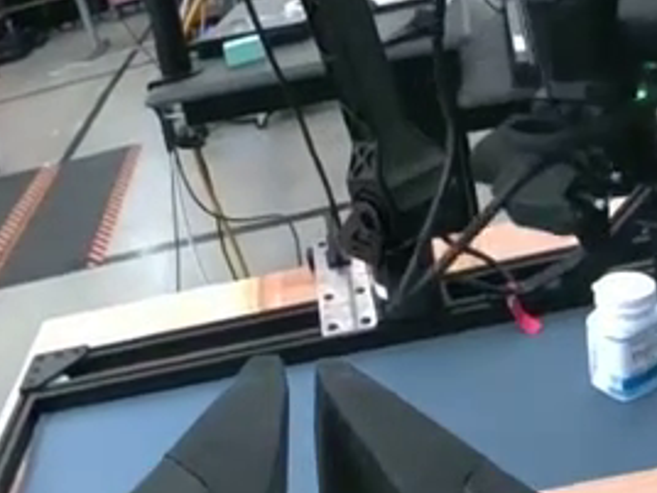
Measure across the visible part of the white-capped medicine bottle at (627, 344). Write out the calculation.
True size ≈ 9.4 cm
Opposite edges: (627, 273), (627, 401)
Apparent size = 401 − 273 = 128 px
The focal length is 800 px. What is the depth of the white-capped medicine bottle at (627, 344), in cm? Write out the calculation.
Distance = focal length × true size / apparent size = 800 × 9.4 / 128 = 58.8 cm
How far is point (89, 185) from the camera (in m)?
3.78
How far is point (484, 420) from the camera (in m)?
0.59
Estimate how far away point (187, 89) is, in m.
1.14
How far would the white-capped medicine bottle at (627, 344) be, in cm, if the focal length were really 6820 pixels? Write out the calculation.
Distance = focal length × true size / apparent size = 6820 × 9.4 / 128 = 500.8 cm
